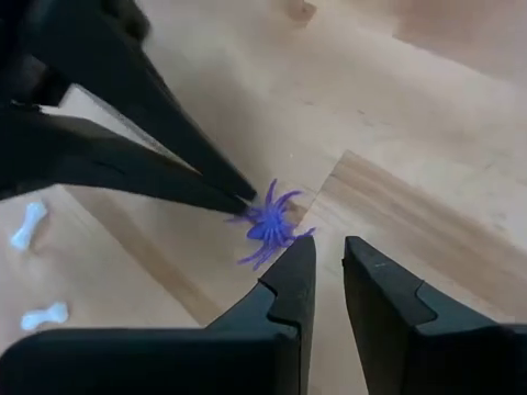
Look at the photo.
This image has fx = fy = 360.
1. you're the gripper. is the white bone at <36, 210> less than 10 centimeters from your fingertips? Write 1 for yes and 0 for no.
0
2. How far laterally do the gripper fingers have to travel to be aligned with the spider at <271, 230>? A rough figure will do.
My estimate is 0.02 meters to the left.
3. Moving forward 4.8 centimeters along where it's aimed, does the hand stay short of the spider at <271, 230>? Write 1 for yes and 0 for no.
0
